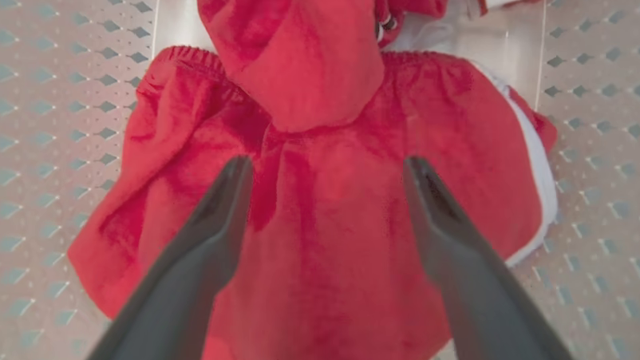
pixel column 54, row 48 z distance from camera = 6.4 inches.
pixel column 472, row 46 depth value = 6.8 inches.
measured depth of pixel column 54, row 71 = 6.5 inches.
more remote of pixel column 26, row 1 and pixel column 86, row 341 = Pixel column 86, row 341.
